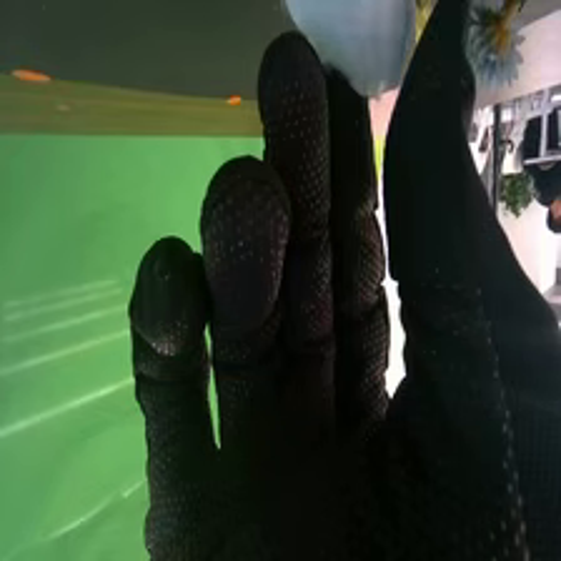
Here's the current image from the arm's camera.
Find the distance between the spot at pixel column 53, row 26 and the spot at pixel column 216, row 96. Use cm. ~12.0cm
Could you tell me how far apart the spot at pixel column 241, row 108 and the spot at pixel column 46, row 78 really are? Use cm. ~15.3cm
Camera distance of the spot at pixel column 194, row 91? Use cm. ~23.9cm
